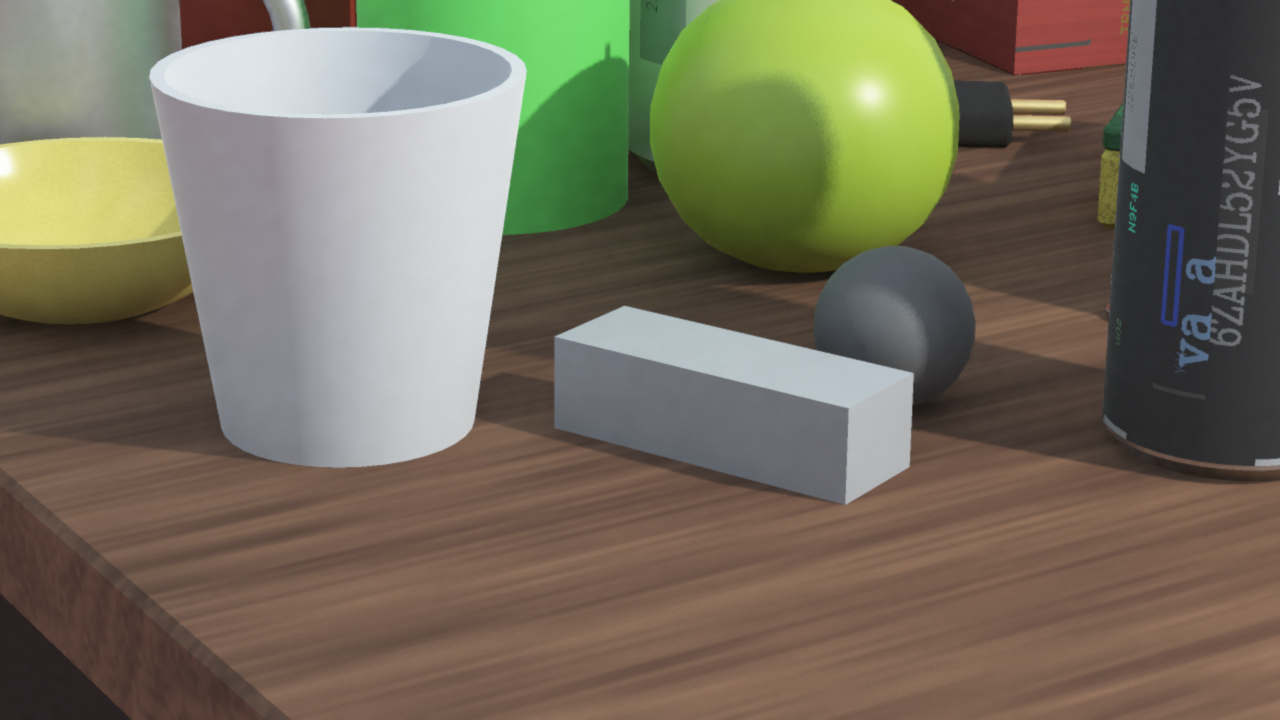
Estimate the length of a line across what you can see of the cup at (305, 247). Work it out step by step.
Actual span ≈ 6.5 cm
Endpoints: (184, 247), (499, 247)
Apparent span = 499 − 184 = 315 px
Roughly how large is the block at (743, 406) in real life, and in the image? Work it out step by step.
Actual span ≈ 7.8 cm
Endpoints: (555, 363), (909, 445)
Apparent span = √((909 − 555)² + (445 − 363)²) = 363 px
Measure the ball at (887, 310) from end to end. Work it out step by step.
Actual span ≈ 3.5 cm
Endpoints: (830, 277), (969, 357)
Apparent span = √((969 − 830)² + (357 − 277)²) = 160 px
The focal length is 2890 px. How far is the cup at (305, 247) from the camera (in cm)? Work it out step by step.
Distance = focal length × actual span ÷ apparent span = 2890 × 6.5 ÷ 315 = 59.6 cm
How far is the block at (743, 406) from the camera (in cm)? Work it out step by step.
Distance = focal length × actual span ÷ apparent span = 2890 × 7.8 ÷ 363 = 62.1 cm
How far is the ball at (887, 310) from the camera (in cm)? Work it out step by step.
Distance = focal length × actual span ÷ apparent span = 2890 × 3.5 ÷ 160 = 63.2 cm
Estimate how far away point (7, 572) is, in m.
0.60
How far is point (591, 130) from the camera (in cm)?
75.9
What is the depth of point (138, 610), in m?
0.54
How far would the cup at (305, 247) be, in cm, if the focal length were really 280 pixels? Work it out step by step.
Distance = focal length × actual span ÷ apparent span = 280 × 6.5 ÷ 315 = 5.8 cm
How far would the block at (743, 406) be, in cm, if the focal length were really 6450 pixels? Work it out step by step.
Distance = focal length × actual span ÷ apparent span = 6450 × 7.8 ÷ 363 = 138.6 cm
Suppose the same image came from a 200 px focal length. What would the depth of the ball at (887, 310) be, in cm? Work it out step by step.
Distance = focal length × actual span ÷ apparent span = 200 × 3.5 ÷ 160 = 4.4 cm
